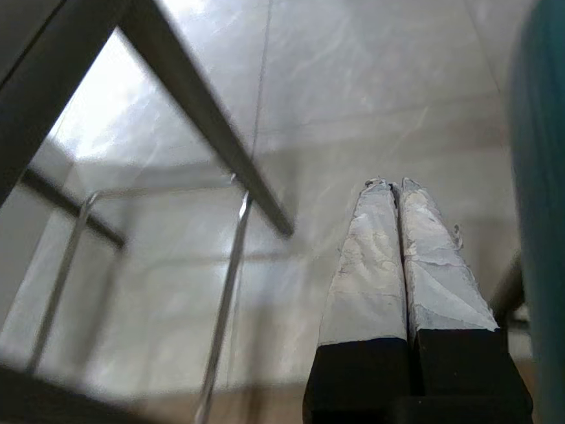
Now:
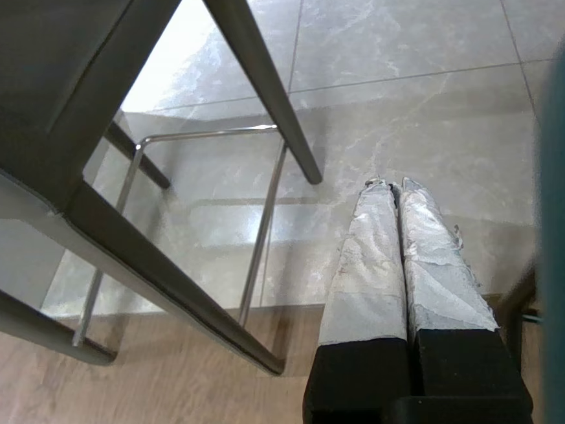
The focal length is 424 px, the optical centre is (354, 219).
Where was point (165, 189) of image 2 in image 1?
[119, 250]
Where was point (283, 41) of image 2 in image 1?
[247, 77]
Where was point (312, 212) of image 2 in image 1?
[283, 270]
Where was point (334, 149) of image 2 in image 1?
[306, 197]
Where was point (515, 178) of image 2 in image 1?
[505, 222]
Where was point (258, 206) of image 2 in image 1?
[223, 265]
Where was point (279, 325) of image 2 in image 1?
[250, 407]
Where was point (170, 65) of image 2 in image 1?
[125, 107]
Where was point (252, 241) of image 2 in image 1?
[216, 307]
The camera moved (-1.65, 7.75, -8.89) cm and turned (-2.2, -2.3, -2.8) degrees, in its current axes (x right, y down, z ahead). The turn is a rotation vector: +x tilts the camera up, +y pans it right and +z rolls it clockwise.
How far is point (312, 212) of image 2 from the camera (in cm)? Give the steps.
In image 1: (283, 270)
Lens distortion: small
Without the rotation = (283, 270) rotated by (2.2, 2.3, 2.8) degrees = (299, 250)
Parallax in y = 250 − 212 = 38 px
Pixels from centre = 250 − 219 = 31 px
Depth = (focal length × move down − pixels from centre × move ahead) / parallax = (424 × 7.75 − 31 × (-8.89)) / 38 = (3286 − (-275.59)) / 38 = 3561.59 / 38 = 93.7 cm
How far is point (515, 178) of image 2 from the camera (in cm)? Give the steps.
In image 1: (505, 222)
Lens distortion: small
Without the rotation = (505, 222) rotated by (2.2, 2.3, 2.8) degrees = (525, 214)
Parallax in y = 214 − 178 = 36 px
Pixels from centre = 214 − 219 = -5 px
Depth = (focal length × move down − pixels from centre × move ahead) / parallax = (424 × 7.75 − (-5) × (-8.89)) / 36 = (3286 − 44.45) / 36 = 3241.55 / 36 = 90.0 cm
